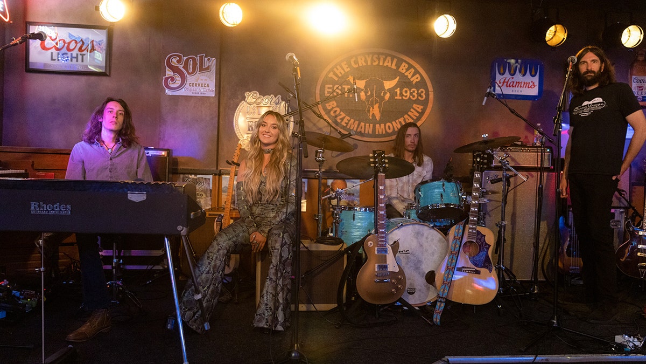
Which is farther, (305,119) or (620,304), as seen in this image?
(305,119)

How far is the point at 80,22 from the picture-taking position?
555 centimetres

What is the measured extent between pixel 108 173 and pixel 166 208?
1747mm

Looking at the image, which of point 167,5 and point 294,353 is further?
point 167,5

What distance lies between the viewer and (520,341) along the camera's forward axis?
128 inches

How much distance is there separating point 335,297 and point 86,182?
7.96 ft

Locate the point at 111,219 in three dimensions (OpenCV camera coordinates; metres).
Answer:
(-1.10, 0.19, 2.24)

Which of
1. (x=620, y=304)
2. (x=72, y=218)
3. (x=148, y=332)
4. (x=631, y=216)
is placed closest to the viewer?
(x=72, y=218)

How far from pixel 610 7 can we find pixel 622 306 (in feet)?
13.7

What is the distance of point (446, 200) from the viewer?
13.4 ft

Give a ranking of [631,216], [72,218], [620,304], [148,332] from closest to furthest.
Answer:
[72,218]
[148,332]
[620,304]
[631,216]

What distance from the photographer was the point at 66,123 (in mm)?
5547

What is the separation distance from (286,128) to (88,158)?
1706mm

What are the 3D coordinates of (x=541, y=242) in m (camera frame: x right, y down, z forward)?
(2.61, 0.73, 5.16)

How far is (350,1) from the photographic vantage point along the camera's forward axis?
5.85 m

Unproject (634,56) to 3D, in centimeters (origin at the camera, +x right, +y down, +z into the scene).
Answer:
(440, -176, 609)

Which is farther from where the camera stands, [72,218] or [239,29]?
[239,29]

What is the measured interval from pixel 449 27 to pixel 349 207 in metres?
2.85

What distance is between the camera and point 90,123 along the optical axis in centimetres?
373

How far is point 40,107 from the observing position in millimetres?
5504

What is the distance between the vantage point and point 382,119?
5.83 metres

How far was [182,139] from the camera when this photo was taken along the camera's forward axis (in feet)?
18.5

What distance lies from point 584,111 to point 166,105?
4740 mm
